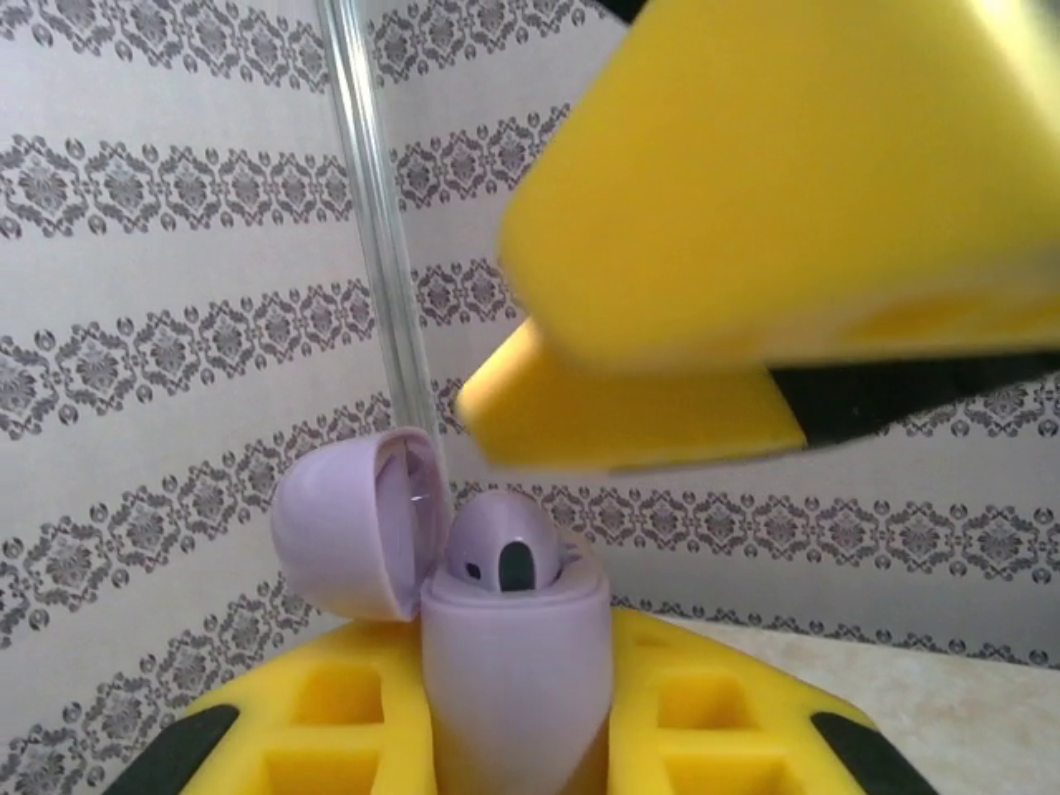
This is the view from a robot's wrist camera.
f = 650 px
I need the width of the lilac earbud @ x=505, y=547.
1.2 centimeters.
